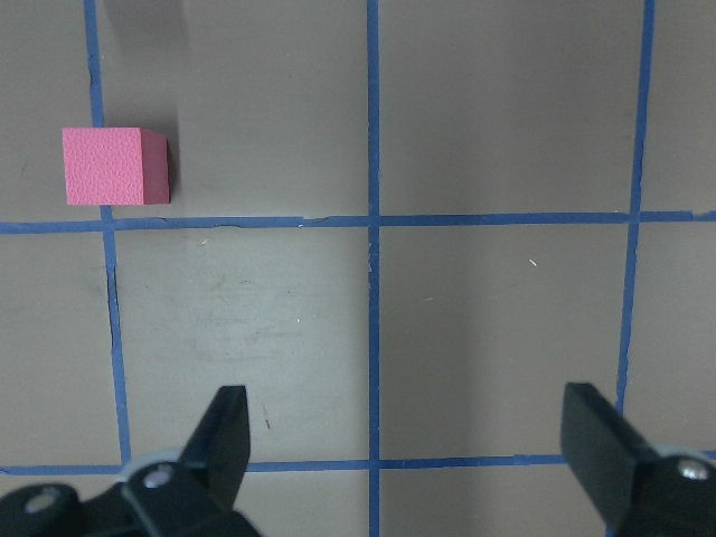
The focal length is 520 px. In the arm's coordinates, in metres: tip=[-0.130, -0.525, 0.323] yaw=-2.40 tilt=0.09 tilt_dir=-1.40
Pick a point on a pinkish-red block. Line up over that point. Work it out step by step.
Pinkish-red block: at (115, 165)
Spot straight below the gripper: (371, 261)
Error right in the image ~ -0.198 m
Error up in the image ~ 0.085 m
Image right, in the arm's axes = (cos(yaw), sin(yaw)) = (cos(-2.40), sin(-2.40)) = (-0.737, -0.675)
Image up, in the arm's axes = (-sin(yaw), cos(yaw)) = (0.675, -0.737)
Move = error right * image right + error up * image up = -0.198 * (-0.737, -0.675) + 0.085 * (0.675, -0.737) = (0.203, 0.071) m
New position = tip + move = (-0.130, -0.525) + (0.203, 0.071) = (0.073, -0.454) m
Distance to move = sqrt(0.203**2 + 0.071**2) = 0.215 m
Lined up before the move (within 0.02 m)? 0.215 >= 0.02, so no
